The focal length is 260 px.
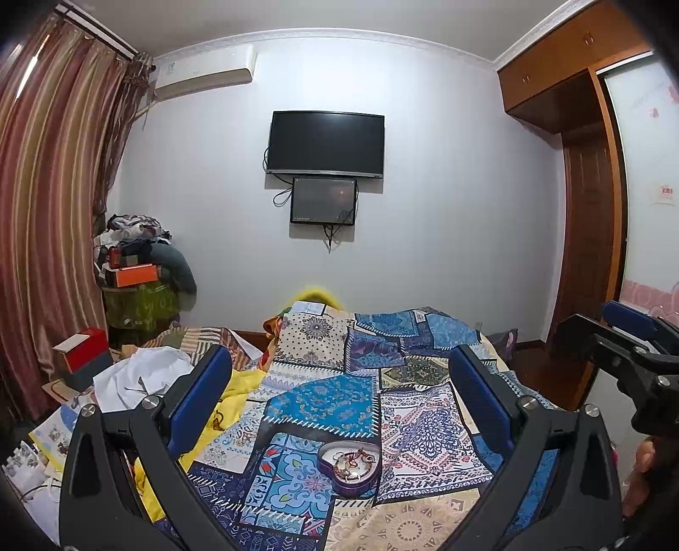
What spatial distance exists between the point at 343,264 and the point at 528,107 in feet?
6.433

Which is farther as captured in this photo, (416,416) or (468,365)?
(416,416)

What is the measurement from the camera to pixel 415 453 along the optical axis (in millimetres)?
327

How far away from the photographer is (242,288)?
171.6 centimetres

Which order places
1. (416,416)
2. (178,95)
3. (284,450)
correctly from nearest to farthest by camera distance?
(284,450), (416,416), (178,95)

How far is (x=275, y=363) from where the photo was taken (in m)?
0.766

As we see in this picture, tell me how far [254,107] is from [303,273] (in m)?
1.250

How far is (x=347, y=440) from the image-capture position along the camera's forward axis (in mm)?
406

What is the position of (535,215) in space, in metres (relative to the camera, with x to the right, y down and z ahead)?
(1.647, -0.492, 1.716)

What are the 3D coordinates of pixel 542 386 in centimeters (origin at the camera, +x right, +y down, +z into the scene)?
(151.8, 85.5, 138.6)

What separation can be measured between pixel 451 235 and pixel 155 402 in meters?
1.885

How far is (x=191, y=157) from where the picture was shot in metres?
1.541

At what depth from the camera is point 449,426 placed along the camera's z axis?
1.238 feet

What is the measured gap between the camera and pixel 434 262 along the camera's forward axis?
5.729 feet

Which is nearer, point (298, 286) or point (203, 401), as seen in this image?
point (203, 401)

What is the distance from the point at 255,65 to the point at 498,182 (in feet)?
6.785

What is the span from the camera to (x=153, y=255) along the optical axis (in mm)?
1314

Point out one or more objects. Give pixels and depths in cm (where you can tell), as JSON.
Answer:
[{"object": "patchwork bedspread", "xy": [327, 399], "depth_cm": 51.9}, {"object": "TV", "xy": [327, 144], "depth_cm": 151.4}, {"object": "wooden wardrobe", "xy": [590, 237]}, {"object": "purple heart-shaped tin", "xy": [349, 468], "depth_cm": 31.4}, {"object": "red box", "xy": [83, 354]}]
